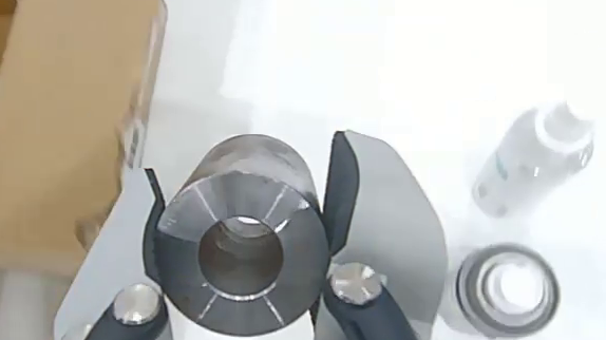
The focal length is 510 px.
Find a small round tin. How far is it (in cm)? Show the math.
Pixel: (505, 291)
Edges: (456, 290), (559, 290)
Size in pixels = 559 - 456 = 103 px
Actual size ≈ 4.4 cm
Depth = focal length · actual size / size in pixels = 510 · 4.4 / 103 = 21.8 cm
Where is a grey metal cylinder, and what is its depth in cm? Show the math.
Pixel: (244, 253)
Edges: (155, 248), (322, 225)
Size in pixels = √((322 - 155)² + (248 - 225)²) = 169 px
Actual size ≈ 3.3 cm
Depth = focal length · actual size / size in pixels = 510 · 3.3 / 169 = 10.0 cm
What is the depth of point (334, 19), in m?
0.39
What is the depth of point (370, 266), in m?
0.09
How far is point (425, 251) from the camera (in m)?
0.10
